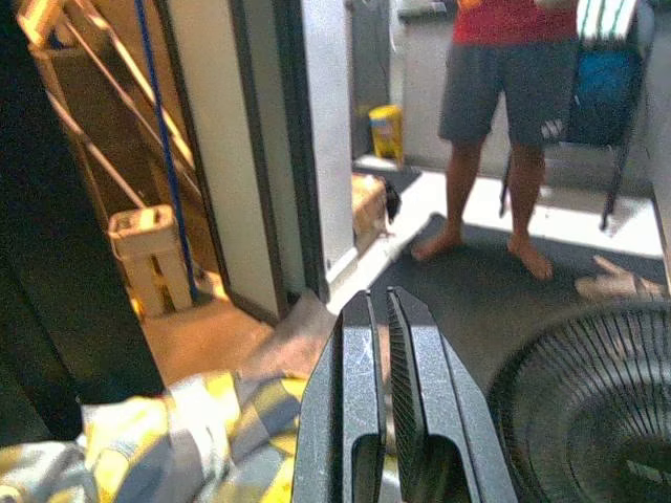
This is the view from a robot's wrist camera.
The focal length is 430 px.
**Checking: how far is the floor fan at <598, 398> from the shirt at <179, 441>? Roughly is fine. Use a full sentence.**
The actual distance between the floor fan at <598, 398> and the shirt at <179, 441> is close to 385mm.

**What distance is the shirt at <179, 441> from the camera at? Roughly is fine. Use a full sentence.**
The distance from the camera to the shirt at <179, 441> comes out to 333mm.

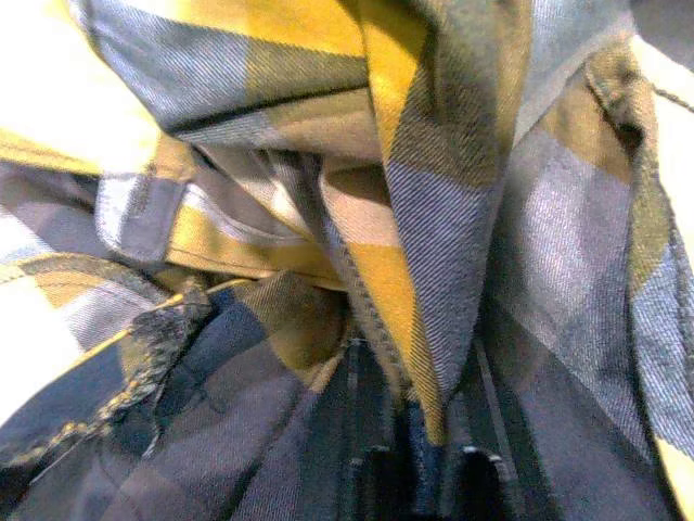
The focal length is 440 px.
**Checking: how far is the shirt at <325, 162> from the surface at <241, 42>? Roughly is fine. Use a full sentence.**
The actual distance between the shirt at <325, 162> and the surface at <241, 42> is close to 23mm.

**What distance is the shirt at <325, 162> from the camera at? Roughly is fine. Use a full sentence.**
The distance from the camera to the shirt at <325, 162> comes out to 77mm.

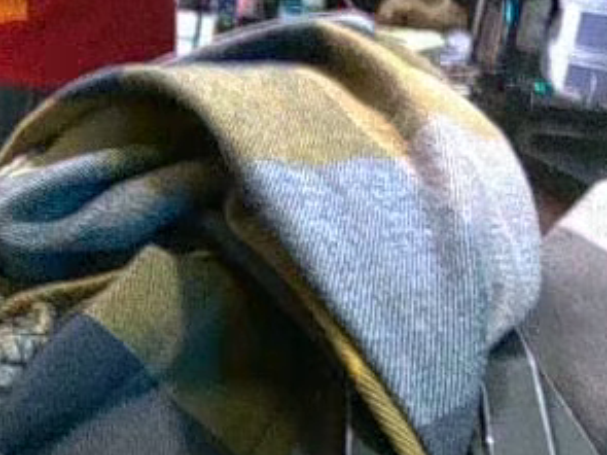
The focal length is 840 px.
**Checking: how far is the surface at <272, 122> from the surface at <62, 318>? Roughly is fine. Use a full sentence.**
The actual distance between the surface at <272, 122> and the surface at <62, 318> is close to 34mm.

**What distance is the surface at <136, 180> from the camera at? Roughly is fine. Use a full sentence.**
The distance from the camera to the surface at <136, 180> comes out to 106mm.

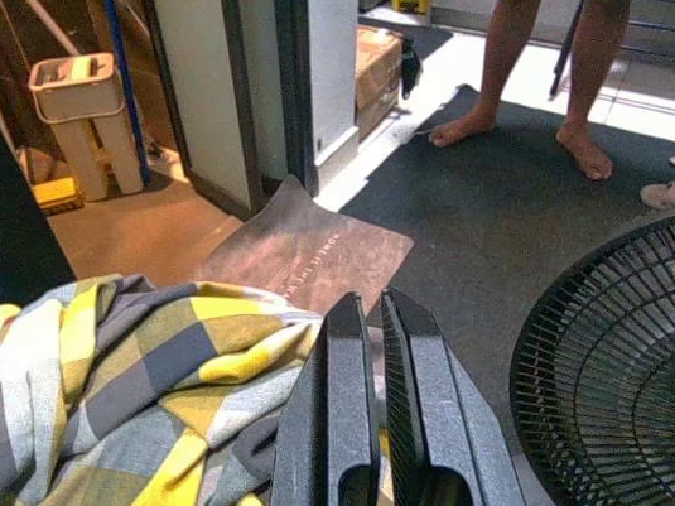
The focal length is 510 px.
**Checking: how far is the surface at <201, 275> from the cloth at <104, 434>? Roughly is fine. Use a full sentence.**
The actual distance between the surface at <201, 275> and the cloth at <104, 434> is close to 775mm.

**What distance is the surface at <621, 235> from the camera at? Roughly is fine. Use a full sentence.**
The distance from the camera to the surface at <621, 235> comes out to 347mm.

